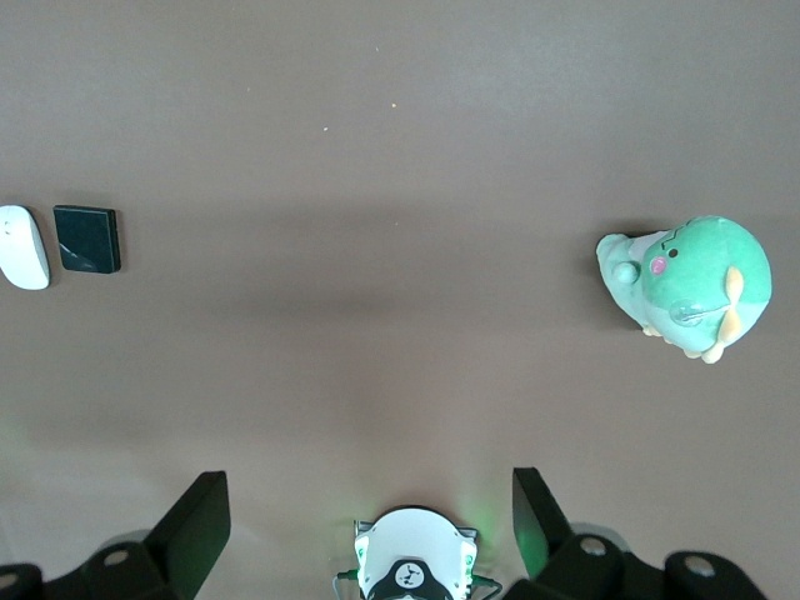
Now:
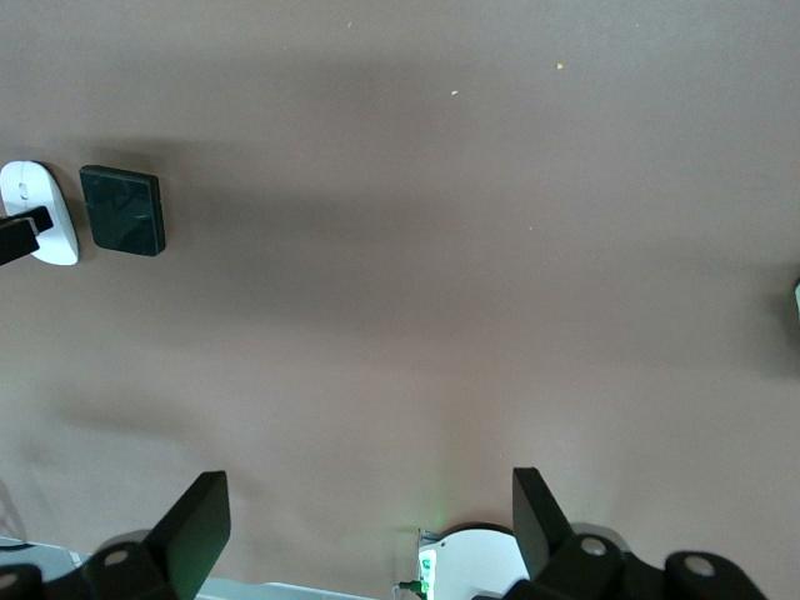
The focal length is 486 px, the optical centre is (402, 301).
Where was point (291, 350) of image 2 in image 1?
[226, 348]
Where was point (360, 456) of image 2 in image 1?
[293, 447]
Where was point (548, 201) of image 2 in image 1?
[405, 202]
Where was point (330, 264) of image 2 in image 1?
[251, 268]
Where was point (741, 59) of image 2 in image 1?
[511, 91]
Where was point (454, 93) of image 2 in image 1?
[326, 129]
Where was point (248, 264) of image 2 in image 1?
[186, 275]
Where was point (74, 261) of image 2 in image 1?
[45, 285]
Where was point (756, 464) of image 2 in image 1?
[618, 411]
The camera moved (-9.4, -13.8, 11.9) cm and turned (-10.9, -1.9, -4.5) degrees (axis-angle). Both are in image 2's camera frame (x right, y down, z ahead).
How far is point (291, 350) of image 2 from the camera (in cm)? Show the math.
Same point in image 1: (226, 348)
Lens distortion: small
Corrected for the turn = (226, 348) rotated by (10.9, 1.9, 4.5) degrees = (244, 242)
Parallax in y = 242 − 350 = -108 px
Pixels from centre = 242 − 301 = -59 px
Depth = (focal length × move down − pixels from centre × move ahead) / parallax = (486 × (-13.8) − (-59) × 11.9) / (-108) = (-6706.8 − (-702.1)) / (-108) = -6004.7 / (-108) = 55.6 cm
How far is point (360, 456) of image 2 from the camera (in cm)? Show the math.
Same point in image 1: (293, 447)
Lens distortion: small
Corrected for the turn = (293, 447) rotated by (10.9, 1.9, 4.5) degrees = (306, 342)
Parallax in y = 342 − 456 = -114 px
Pixels from centre = 342 − 301 = 41 px
Depth = (focal length × move down − pixels from centre × move ahead) / parallax = (486 × (-13.8) − 41 × 11.9) / (-114) = (-6706.8 − 487.9) / (-114) = -7194.7 / (-114) = 63.1 cm
